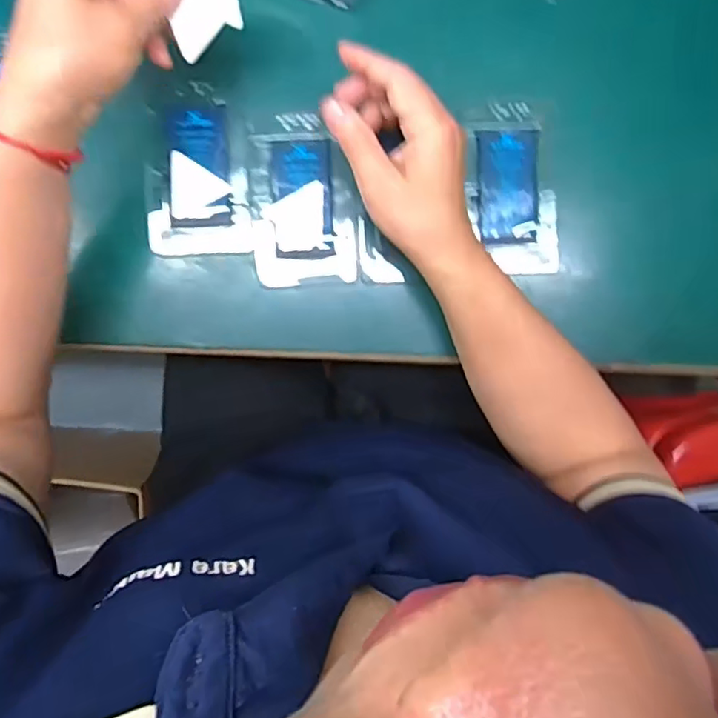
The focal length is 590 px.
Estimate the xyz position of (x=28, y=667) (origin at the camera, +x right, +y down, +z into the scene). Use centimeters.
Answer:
(-12.0, 11.2, 22.3)

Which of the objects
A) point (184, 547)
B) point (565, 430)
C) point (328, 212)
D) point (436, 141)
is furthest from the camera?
point (328, 212)

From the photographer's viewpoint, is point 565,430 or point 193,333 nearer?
point 565,430

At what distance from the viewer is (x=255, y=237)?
437 millimetres

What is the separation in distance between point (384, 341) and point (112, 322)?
0.21 metres

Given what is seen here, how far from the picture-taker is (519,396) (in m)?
0.40

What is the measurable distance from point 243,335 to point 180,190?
0.380 feet

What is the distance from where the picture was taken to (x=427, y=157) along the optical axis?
33.7cm

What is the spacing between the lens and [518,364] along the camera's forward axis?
38.6 cm

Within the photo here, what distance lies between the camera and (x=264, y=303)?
0.45m

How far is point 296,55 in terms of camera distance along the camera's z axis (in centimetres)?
42.9

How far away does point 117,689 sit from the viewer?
0.709ft

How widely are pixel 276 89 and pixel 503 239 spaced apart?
0.20 metres

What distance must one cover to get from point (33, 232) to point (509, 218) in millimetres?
316

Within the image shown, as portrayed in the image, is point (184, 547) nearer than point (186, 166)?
Yes

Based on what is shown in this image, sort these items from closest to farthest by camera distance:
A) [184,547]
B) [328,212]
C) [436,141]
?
[184,547], [436,141], [328,212]

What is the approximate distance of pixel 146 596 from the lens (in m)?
0.26

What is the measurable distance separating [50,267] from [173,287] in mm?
98

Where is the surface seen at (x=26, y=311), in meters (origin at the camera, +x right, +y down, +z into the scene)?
(-0.199, -0.029, 0.359)

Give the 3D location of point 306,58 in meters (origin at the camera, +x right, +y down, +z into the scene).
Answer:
(-0.039, -0.223, 0.429)

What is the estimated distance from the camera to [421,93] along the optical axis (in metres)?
0.34

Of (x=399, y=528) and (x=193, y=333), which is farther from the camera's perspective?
(x=193, y=333)

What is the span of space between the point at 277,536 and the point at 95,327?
0.26m
